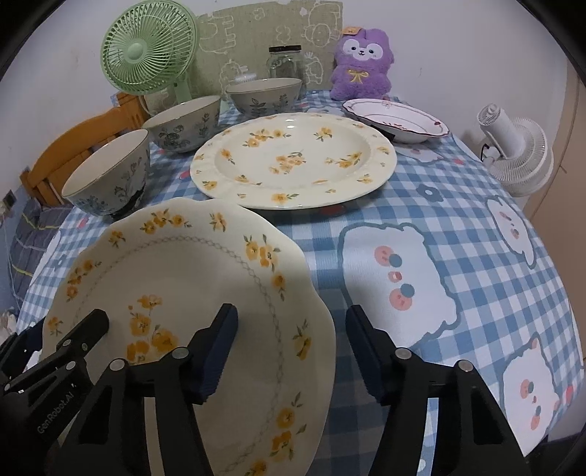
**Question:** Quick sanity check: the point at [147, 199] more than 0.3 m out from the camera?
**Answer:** No

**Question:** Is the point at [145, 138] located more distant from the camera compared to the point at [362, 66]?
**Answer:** No

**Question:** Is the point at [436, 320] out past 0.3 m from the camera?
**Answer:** No

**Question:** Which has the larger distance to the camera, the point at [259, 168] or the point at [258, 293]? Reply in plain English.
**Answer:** The point at [259, 168] is deeper.

